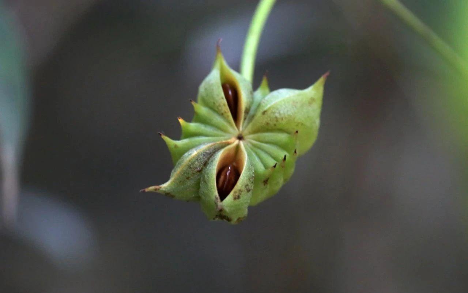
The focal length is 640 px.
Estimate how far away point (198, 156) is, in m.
0.09
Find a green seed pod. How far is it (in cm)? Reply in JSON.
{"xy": [240, 142], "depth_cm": 9.2}
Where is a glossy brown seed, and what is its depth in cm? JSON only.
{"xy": [231, 99], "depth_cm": 9.7}
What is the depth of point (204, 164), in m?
0.09
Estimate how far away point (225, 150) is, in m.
0.09
